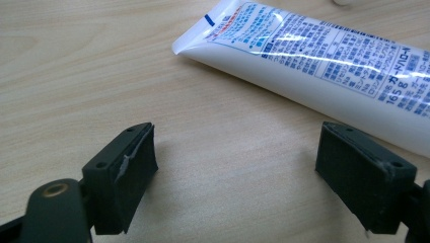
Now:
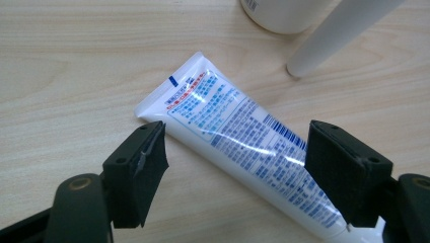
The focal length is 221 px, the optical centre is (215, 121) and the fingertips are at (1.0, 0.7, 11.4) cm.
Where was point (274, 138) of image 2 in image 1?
[339, 34]
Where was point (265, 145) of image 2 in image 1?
[330, 41]
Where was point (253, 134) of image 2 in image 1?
[311, 35]
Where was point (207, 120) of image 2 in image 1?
[253, 36]
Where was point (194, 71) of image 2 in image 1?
[230, 7]
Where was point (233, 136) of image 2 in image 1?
[287, 41]
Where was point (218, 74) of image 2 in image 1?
[256, 3]
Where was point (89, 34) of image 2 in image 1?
[124, 0]
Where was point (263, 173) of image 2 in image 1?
[334, 72]
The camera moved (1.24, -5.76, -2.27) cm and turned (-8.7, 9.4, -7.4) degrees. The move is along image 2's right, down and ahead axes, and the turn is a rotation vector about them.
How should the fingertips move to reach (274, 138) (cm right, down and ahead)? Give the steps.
Same point in image 1: (339, 34)
Lens distortion: small
Corrected for the turn = (339, 34) rotated by (8.7, -9.4, 7.4) degrees = (313, 16)
Shift in y = 16 - 138 = -122 px
Pixels from centre = 16 - 121 = -105 px
Depth = (focal length * move down - pixels from centre * move ahead) / shift = (221 * (-5.76) - (-105) * (-2.27)) / (-122) = (-1272.96 - 238.35) / (-122) = -1511.31 / (-122) = 12.4 cm
Right of the camera = (x - centre x) * depth / focal length = (274 - 215) * 12.4 / 221 = 3.3 cm
Down from the camera = (y - centre y) * depth / focal length = (138 - 121) * 12.4 / 221 = 1.0 cm
From the fingertips = (right, down, depth) - fingertips = (3.3, 1.0, 12.4) - (1.0, 0.7, 11.4) = (2.3, 0.3, 1.0) cm
Between the fingers? maybe
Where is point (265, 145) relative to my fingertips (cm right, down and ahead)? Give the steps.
Same point in image 1: (330, 41)
Lens distortion: small
Corrected for the turn = (330, 41) rotated by (8.7, -9.4, 7.4) degrees = (304, 22)
Shift in y = 22 - 145 = -123 px
Pixels from centre = 22 - 121 = -99 px
Depth = (focal length * move down - pixels from centre * move ahead) / shift = (221 * (-5.76) - (-99) * (-2.27)) / (-123) = (-1272.96 - 224.73) / (-123) = -1497.69 / (-123) = 12.2 cm
Right of the camera = (x - centre x) * depth / focal length = (265 - 215) * 12.2 / 221 = 2.8 cm
Down from the camera = (y - centre y) * depth / focal length = (145 - 121) * 12.2 / 221 = 1.3 cm
From the fingertips = (right, down, depth) - fingertips = (2.8, 1.3, 12.2) - (1.0, 0.7, 11.4) = (1.8, 0.6, 0.8) cm
Between the fingers? maybe
